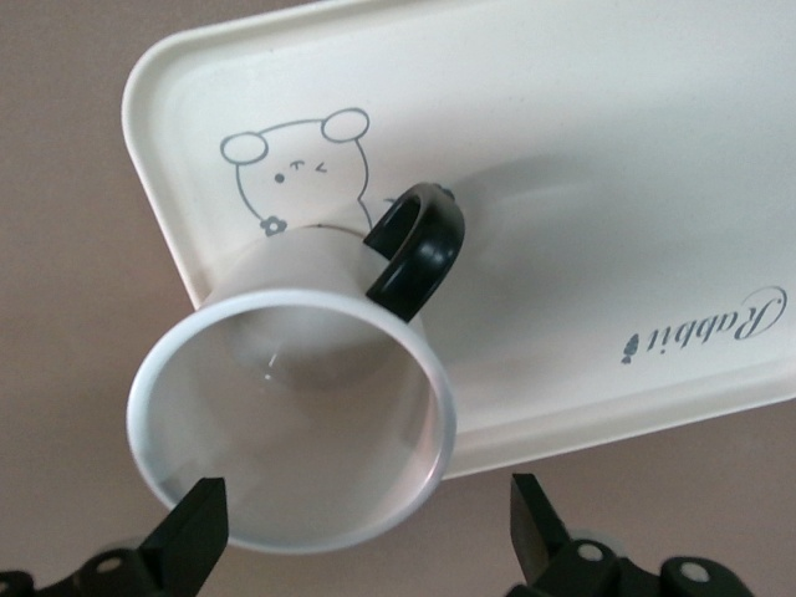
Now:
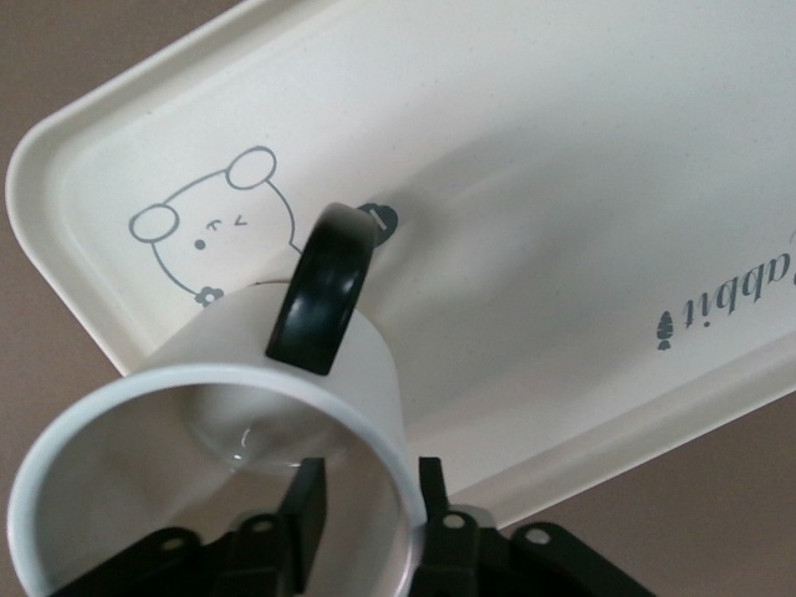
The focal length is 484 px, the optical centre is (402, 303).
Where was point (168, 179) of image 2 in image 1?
[269, 113]
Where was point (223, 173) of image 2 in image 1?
[319, 122]
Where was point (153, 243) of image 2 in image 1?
[238, 165]
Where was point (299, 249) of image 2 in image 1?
[364, 207]
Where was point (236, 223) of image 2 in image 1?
[317, 168]
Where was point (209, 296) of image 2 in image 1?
[273, 225]
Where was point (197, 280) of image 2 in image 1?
[267, 208]
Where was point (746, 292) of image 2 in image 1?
[699, 334]
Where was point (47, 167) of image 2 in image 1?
[164, 71]
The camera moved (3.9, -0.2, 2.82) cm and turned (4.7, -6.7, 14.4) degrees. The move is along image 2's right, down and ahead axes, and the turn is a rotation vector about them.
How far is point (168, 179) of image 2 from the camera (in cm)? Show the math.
Match in image 1: (269, 113)
Lens distortion: small
Without the rotation = (269, 113) rotated by (-4.7, 6.7, -14.4) degrees = (295, 192)
Parallax in x = 295 - 168 = 127 px
Pixels from centre = 295 - 402 = -107 px
Depth = (focal length * move right - pixels from centre * move ahead) / parallax = (484 * 3.9 - (-107) * 2.82) / 127 = (1887.6 - (-301.74)) / 127 = 2189.34 / 127 = 17.2 cm
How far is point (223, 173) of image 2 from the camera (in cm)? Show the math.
Match in image 1: (319, 122)
Lens distortion: small
Without the rotation = (319, 122) rotated by (-4.7, 6.7, -14.4) degrees = (342, 186)
Parallax in x = 342 - 223 = 119 px
Pixels from centre = 342 - 402 = -60 px
Depth = (focal length * move right - pixels from centre * move ahead) / parallax = (484 * 3.9 - (-60) * 2.82) / 119 = (1887.6 - (-169.2)) / 119 = 2056.8 / 119 = 17.3 cm
